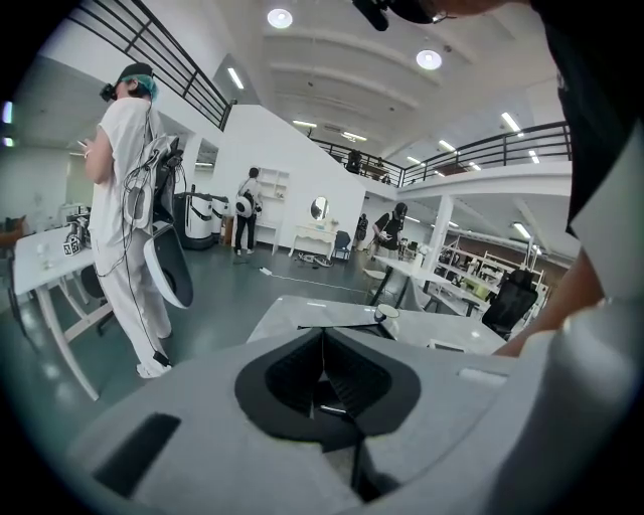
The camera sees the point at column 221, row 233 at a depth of 3.12 metres.
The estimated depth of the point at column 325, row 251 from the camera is 3.95 metres.
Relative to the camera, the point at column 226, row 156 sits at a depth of 3.02 metres.
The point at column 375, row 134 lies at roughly 5.37 metres from the camera.
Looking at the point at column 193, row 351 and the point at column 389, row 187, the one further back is the point at column 389, row 187.
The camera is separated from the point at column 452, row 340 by 0.49 metres.
